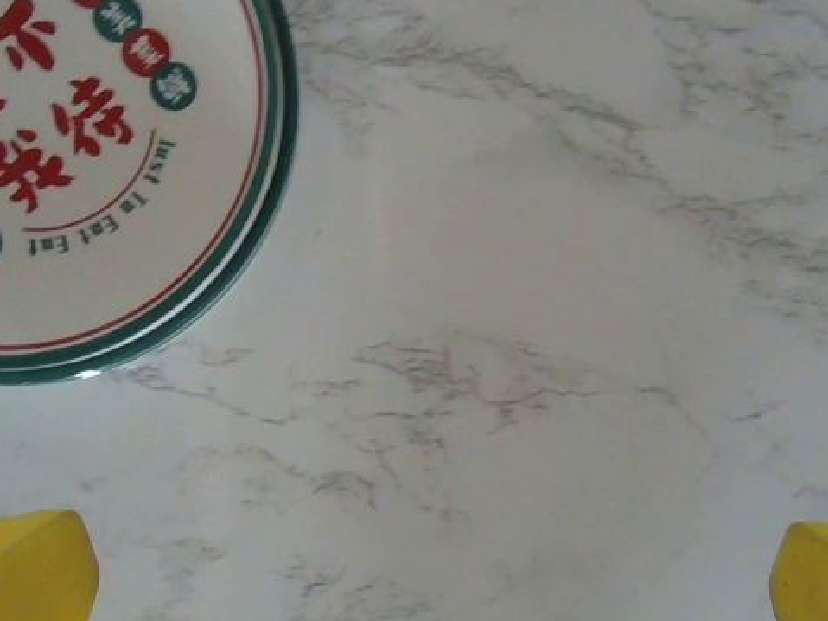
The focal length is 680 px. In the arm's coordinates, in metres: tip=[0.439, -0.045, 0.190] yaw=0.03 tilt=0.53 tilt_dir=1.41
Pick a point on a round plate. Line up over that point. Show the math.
Round plate: pixel (52, 139)
Where the gripper would land: (388, 416)
Offset right in the image ≈ -0.117 m
Offset up in the image ≈ 0.098 m
Image right, in the arm's axes = (cos(yaw), sin(yaw)) = (cos(0.03), sin(0.03)) = (1.000, 0.030)
Image up, in the arm's axes = (-sin(yaw), cos(yaw)) = (-0.030, 1.000)
Move = offset right · image right + offset up · image up = -0.117 · (1.000, 0.030) + 0.098 · (-0.030, 1.000) = (-0.120, 0.094) m
Target = tip + move = (0.439, -0.045) + (-0.120, 0.094) = (0.319, 0.049) m
Distance to move = √((-0.120)² + 0.094²) = 0.152 m
Lined up before the move (within 0.02 m)? 0.152 ≥ 0.02, so no
